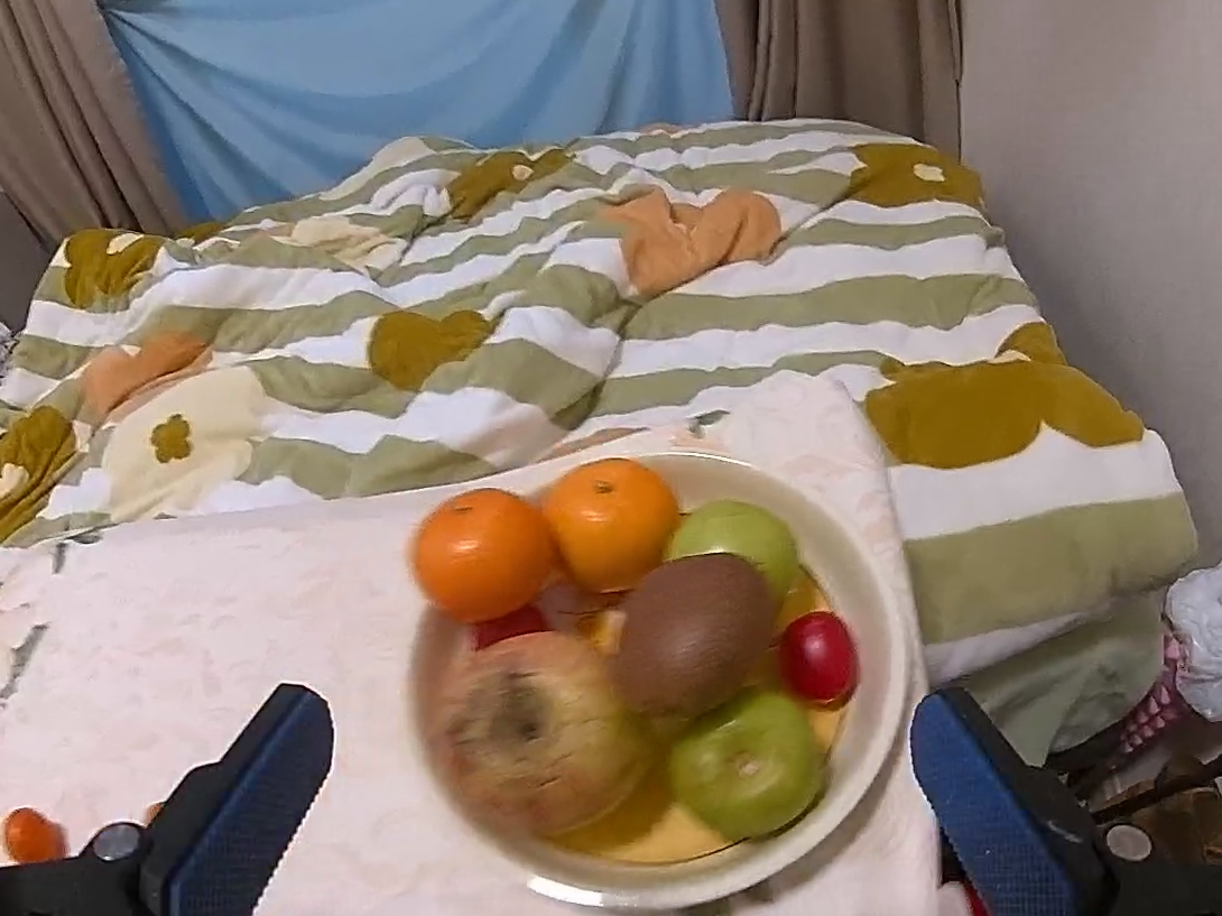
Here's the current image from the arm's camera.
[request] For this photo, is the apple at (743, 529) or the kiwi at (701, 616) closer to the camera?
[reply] The kiwi
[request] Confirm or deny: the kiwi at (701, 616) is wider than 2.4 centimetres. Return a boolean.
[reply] True
